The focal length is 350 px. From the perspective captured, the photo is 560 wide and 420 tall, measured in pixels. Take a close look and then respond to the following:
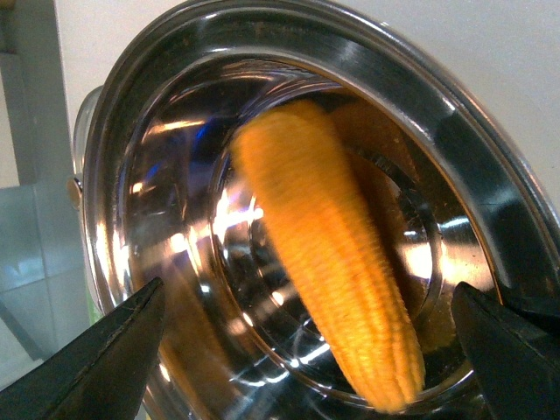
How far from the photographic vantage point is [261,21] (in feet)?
0.323

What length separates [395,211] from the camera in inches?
6.99

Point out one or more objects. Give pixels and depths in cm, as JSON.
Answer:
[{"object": "corn", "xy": [332, 263], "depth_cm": 15.5}]

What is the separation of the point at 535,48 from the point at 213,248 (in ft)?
0.714

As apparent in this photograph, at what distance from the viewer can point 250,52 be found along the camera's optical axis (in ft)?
0.356

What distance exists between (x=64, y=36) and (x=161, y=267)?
0.363 metres

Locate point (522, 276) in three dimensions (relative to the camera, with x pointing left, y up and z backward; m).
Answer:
(-0.057, -0.015, -0.082)

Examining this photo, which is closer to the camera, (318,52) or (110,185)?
(318,52)

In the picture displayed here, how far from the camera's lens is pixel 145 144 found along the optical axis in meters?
0.184

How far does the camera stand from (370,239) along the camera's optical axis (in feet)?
0.513

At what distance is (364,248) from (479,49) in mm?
121

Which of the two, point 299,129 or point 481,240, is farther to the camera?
point 299,129

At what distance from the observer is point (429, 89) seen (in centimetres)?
8.0

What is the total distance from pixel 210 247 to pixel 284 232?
10.4cm

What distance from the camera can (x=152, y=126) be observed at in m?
0.174

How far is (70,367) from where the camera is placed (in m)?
0.066

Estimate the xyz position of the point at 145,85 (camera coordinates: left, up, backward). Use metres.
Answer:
(0.057, 0.055, -0.148)

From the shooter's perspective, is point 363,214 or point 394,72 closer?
point 394,72
